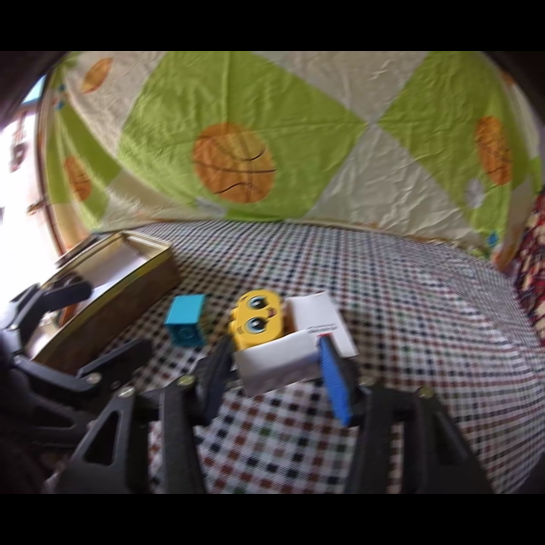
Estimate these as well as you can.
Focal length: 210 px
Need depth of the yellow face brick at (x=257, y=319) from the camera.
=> 0.167 m or so.
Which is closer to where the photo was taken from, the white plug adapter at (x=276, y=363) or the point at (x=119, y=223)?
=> The white plug adapter at (x=276, y=363) is in front.
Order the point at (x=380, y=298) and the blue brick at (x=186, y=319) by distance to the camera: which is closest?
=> It's the blue brick at (x=186, y=319).
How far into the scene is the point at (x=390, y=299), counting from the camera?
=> About 0.224 m from the camera.
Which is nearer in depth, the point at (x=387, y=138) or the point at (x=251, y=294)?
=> It's the point at (x=251, y=294).
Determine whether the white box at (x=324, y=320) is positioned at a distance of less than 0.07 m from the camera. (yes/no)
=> no
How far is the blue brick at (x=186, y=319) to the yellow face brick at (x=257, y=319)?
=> approx 0.062 m
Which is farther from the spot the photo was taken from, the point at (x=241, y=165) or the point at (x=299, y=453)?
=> The point at (x=241, y=165) is deeper.
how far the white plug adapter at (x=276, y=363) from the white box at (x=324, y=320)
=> I get 0.078 m.
